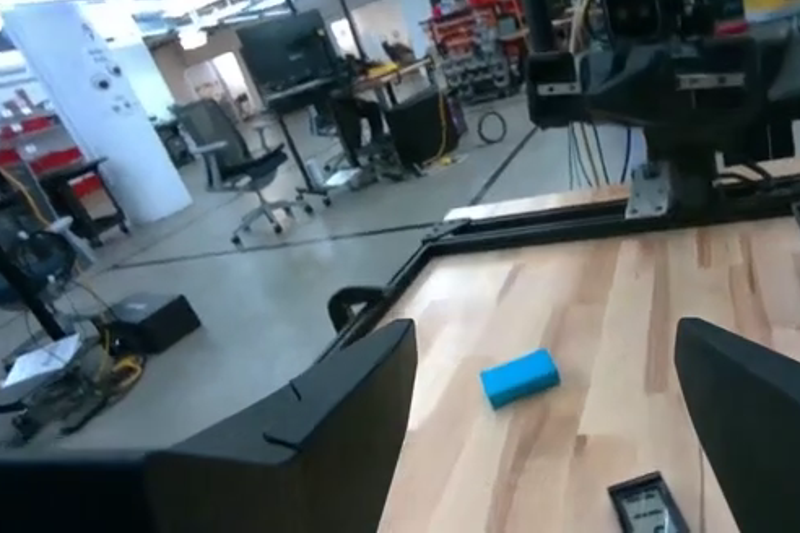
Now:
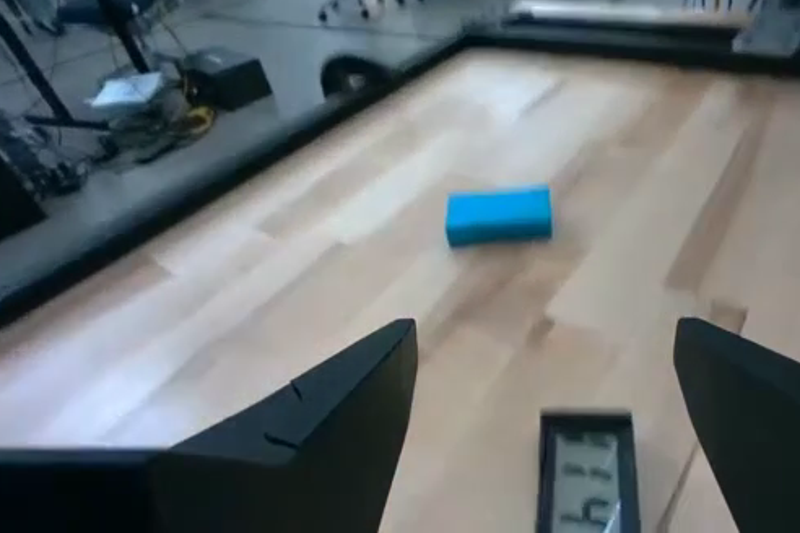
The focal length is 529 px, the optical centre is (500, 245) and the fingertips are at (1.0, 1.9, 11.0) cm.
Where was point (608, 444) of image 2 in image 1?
[654, 494]
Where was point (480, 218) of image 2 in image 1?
[508, 383]
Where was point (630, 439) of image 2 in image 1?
[665, 488]
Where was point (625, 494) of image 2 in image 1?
[675, 518]
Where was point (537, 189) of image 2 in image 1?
[539, 351]
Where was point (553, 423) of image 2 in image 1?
[617, 494]
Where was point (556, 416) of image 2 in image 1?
[617, 489]
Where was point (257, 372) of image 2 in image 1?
out of view
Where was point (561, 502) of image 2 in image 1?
out of view
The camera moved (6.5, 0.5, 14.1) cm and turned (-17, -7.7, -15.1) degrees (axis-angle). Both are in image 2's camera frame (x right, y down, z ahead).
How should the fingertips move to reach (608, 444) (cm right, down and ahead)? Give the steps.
In image 1: (654, 494)
Lens distortion: small
Without the rotation = (654, 494) rotated by (17, 7.7, 15.1) degrees = (667, 366)
Parallax in y = 366 - 444 = -78 px
Pixels from centre = 366 - 245 = 121 px
Depth = (focal length · move down - pixels from centre · move ahead) / parallax = (529 · 0.5 - 121 · 14.1) / (-78) = (264.5 - 1706.1) / (-78) = -1441.6 / (-78) = 18.5 cm
Right of the camera = (x - centre x) · depth / focal length = (608 - 500) · 18.5 / 529 = 3.8 cm
Down from the camera = (y - centre y) · depth / focal length = (444 - 245) · 18.5 / 529 = 7.0 cm
Offset = (right, down, depth) - fingertips = (3.8, 7.0, 18.5) - (1.0, 1.9, 11.0) = (2.8, 5.1, 7.5) cm
Is that point where the fingertips would close? no
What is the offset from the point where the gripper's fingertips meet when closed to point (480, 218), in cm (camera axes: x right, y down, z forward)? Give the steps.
In image 1: (508, 383)
Lens distortion: small
Without the rotation = (508, 383) rotated by (17, 7.7, 15.1) degrees = (563, 232)
Parallax in x = 563 - 480 = 83 px
Pixels from centre = 563 - 500 = 63 px
Depth = (focal length · move right - pixels from centre · move ahead) / parallax = (529 · 6.5 - 63 · 14.1) / 83 = (3438.5 - 888.3) / 83 = 2550.2 / 83 = 30.7 cm
Right of the camera = (x - centre x) · depth / focal length = (480 - 500) · 30.7 / 529 = -1.2 cm
Down from the camera = (y - centre y) · depth / focal length = (218 - 245) · 30.7 / 529 = -1.6 cm
Offset = (right, down, depth) - fingertips = (-1.2, -1.6, 30.7) - (1.0, 1.9, 11.0) = (-2.2, -3.5, 19.7) cm
Is that point where the fingertips would close? no
